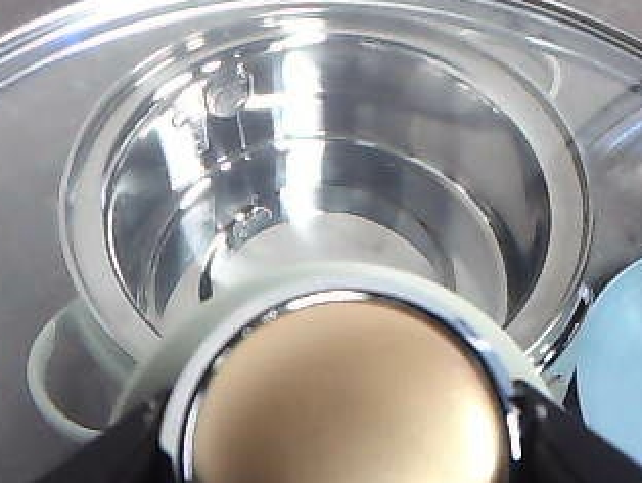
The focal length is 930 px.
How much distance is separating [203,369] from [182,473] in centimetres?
1.2

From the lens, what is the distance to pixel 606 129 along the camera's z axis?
0.630ft

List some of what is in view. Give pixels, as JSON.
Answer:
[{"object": "open steamer", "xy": [330, 195]}]

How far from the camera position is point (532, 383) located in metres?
0.125

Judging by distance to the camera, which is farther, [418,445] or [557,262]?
[557,262]

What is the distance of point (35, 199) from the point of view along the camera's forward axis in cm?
58.7

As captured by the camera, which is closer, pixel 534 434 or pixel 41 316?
pixel 534 434

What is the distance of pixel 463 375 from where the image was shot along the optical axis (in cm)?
10.9

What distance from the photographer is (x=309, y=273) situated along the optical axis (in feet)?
0.386

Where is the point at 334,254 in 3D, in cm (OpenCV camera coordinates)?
(0.3, 0.3, 23.0)

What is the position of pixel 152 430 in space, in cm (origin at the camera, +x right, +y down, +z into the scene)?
(-2.1, 2.3, 11.5)

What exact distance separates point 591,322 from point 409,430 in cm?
43.2

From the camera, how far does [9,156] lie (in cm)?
60.8

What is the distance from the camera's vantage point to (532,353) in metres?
0.395

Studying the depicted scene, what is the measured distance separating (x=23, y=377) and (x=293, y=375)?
446 millimetres

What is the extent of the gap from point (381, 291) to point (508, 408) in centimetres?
2.2

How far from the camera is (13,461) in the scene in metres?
0.492

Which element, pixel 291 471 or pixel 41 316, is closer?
pixel 291 471
